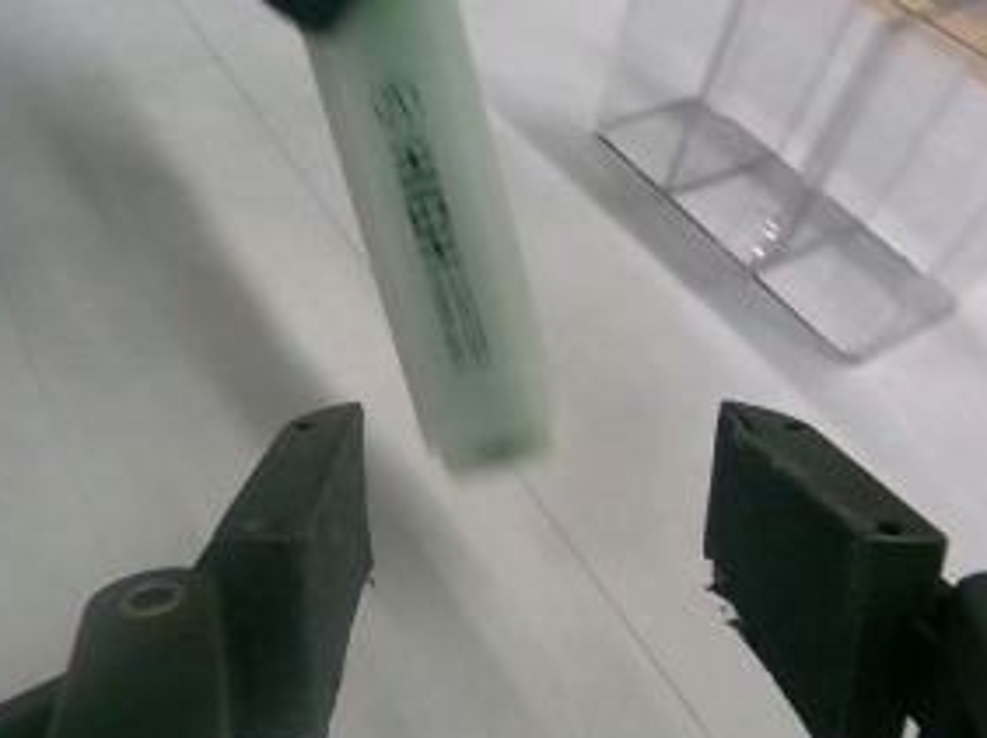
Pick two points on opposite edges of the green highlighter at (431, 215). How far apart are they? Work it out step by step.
Physical size ≈ 2.3 cm
Opposite edges: (366, 239), (501, 191)
Size in pixels = √((501 − 366)² + (239 − 191)²) = 143 px
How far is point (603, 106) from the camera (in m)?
0.287
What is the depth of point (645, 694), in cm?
16.0
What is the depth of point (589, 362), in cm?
21.2
